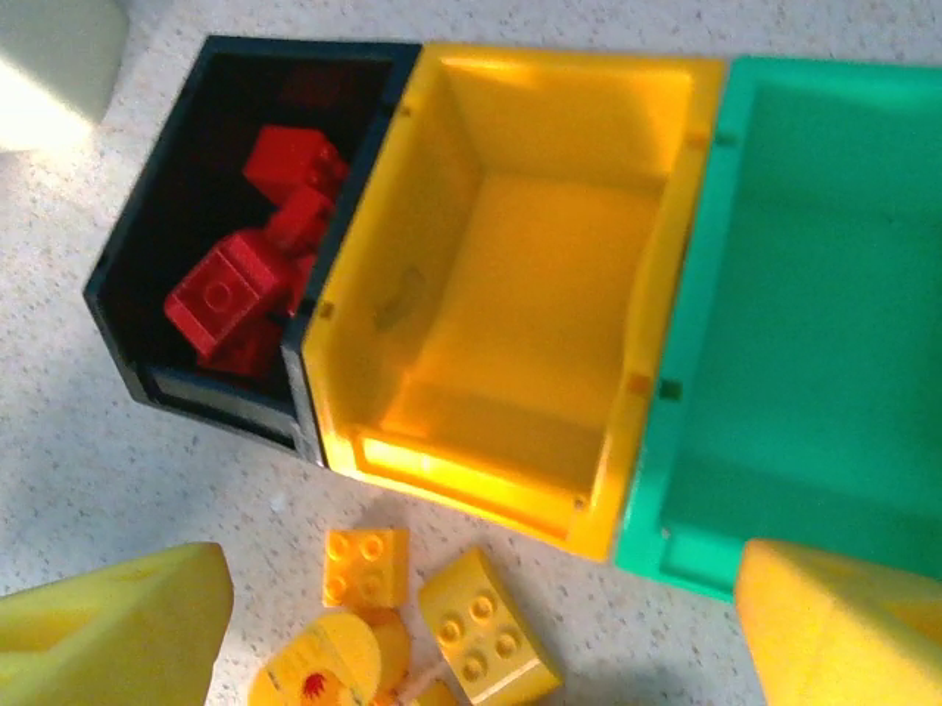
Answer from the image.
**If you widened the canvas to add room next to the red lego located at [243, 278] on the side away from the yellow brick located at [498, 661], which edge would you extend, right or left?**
left

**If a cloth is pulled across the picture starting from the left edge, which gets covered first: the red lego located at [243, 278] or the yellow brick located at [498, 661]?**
the red lego

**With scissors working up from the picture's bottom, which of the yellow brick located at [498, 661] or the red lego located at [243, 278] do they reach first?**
the yellow brick

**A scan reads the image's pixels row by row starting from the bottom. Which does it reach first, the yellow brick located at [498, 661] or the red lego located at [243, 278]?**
the yellow brick

